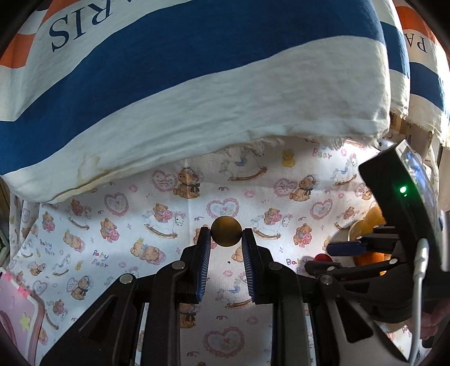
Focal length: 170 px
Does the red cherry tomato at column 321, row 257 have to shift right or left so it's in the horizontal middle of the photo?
left
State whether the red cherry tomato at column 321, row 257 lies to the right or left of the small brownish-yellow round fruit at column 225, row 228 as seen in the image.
right
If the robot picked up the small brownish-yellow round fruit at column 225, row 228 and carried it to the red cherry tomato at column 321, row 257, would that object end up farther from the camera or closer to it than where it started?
farther
